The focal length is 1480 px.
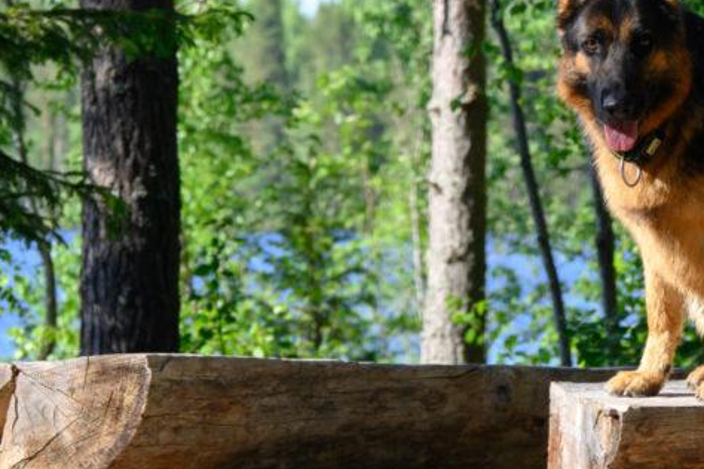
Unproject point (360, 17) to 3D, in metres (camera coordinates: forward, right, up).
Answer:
(31.07, 0.18, 4.56)

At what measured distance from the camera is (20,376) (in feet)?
19.8

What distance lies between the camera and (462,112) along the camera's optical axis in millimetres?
13048

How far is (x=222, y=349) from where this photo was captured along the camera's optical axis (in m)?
15.2

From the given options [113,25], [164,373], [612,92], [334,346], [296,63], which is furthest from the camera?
[296,63]

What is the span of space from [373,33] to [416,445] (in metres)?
22.6

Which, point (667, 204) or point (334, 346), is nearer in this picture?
point (667, 204)

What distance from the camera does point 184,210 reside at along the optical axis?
20.5m

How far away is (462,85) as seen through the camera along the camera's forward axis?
13.2 metres

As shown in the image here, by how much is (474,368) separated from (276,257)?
1357cm

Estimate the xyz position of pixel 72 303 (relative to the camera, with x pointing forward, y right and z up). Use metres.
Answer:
(19.58, -3.59, -0.89)

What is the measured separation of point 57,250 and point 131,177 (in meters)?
12.0

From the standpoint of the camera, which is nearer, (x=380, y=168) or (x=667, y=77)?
(x=667, y=77)

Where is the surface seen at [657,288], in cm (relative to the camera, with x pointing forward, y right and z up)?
(478, 100, -18)

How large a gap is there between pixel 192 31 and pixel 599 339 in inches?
118

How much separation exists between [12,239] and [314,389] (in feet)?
10.8

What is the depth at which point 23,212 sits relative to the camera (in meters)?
8.50

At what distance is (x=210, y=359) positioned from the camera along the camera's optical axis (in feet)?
19.1

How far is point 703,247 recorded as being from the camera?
4606mm

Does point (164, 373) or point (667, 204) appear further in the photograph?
point (164, 373)

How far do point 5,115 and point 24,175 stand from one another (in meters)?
0.58

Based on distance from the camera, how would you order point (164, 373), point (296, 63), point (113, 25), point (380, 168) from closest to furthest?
point (164, 373) → point (113, 25) → point (380, 168) → point (296, 63)

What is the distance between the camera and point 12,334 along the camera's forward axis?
1724 cm
